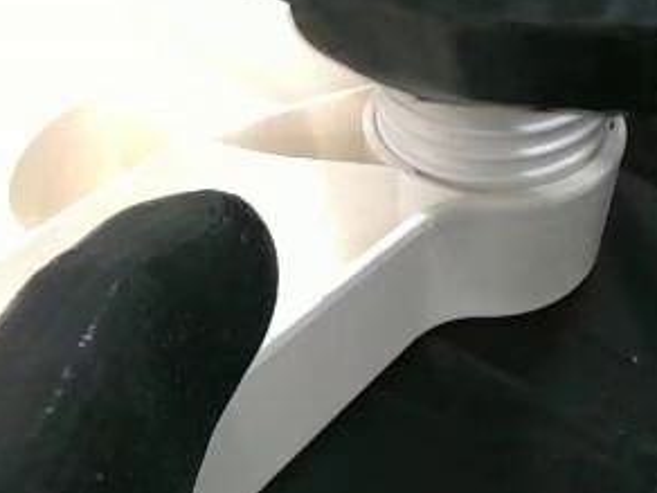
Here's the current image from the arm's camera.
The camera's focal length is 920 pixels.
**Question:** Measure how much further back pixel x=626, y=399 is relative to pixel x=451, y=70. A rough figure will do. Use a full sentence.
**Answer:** The range offset of pixel x=626, y=399 beyond pixel x=451, y=70 is 6cm.

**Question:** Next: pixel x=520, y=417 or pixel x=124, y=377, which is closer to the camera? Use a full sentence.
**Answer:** In the comparison between pixel x=520, y=417 and pixel x=124, y=377, the closer to the camera is pixel x=124, y=377.

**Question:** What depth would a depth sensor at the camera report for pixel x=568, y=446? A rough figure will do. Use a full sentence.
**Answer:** Pixel x=568, y=446 lies at roughly 18cm from the camera.

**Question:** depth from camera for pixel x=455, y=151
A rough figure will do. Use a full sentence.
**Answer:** In camera coordinates, pixel x=455, y=151 has a depth of 18cm.

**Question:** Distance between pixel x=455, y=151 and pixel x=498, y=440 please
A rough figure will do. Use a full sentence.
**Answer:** Measured in 3D, the distance from pixel x=455, y=151 to pixel x=498, y=440 is 6cm.

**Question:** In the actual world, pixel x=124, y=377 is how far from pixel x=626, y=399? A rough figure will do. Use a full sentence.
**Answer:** Pixel x=124, y=377 and pixel x=626, y=399 sit about 14cm from each other.

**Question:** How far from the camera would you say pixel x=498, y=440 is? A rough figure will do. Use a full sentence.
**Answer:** The z-distance from the camera to pixel x=498, y=440 is 19cm.

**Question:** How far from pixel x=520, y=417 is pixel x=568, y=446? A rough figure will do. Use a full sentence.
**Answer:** The segment joining pixel x=568, y=446 and pixel x=520, y=417 has a length of 1cm.

